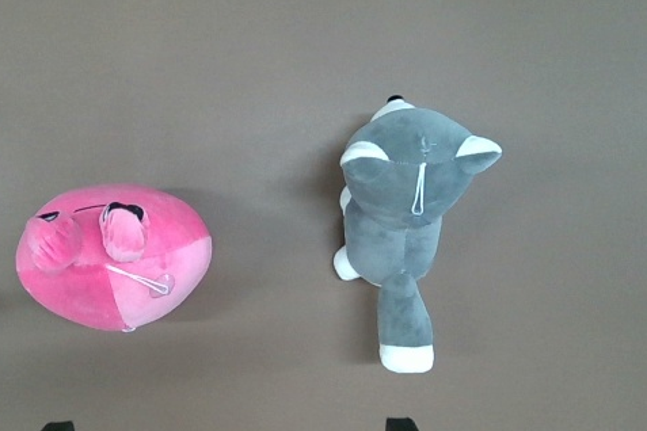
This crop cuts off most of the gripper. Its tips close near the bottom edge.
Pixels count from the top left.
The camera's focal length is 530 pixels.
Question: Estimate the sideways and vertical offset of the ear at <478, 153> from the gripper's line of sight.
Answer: 7.7 inches to the right, 3.9 inches up.

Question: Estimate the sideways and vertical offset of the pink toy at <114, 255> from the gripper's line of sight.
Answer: 4.4 inches to the left, 0.5 inches up.

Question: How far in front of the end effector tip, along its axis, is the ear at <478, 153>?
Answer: About 11.7 inches.

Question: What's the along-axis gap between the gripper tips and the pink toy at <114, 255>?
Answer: About 10.8 inches.

